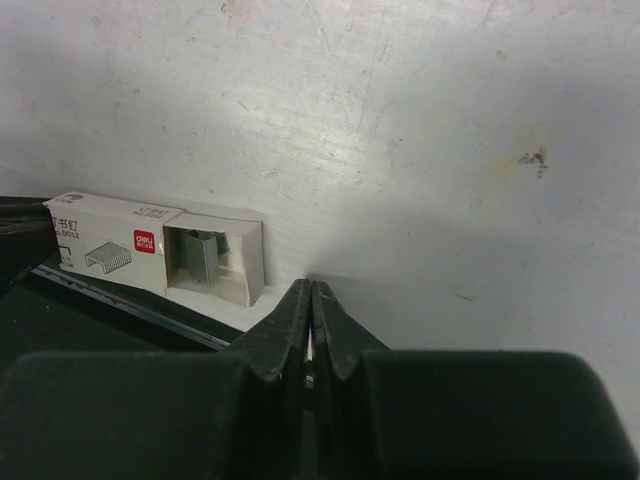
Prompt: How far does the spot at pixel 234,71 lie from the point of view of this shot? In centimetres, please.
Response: 12.6

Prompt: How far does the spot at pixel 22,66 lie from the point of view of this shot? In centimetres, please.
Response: 15.0

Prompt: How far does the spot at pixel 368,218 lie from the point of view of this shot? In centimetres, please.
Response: 13.3

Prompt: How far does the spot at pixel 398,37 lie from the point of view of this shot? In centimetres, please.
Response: 10.8

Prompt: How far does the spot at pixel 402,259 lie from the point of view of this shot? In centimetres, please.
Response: 13.5

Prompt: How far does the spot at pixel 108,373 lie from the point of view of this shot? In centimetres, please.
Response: 3.2

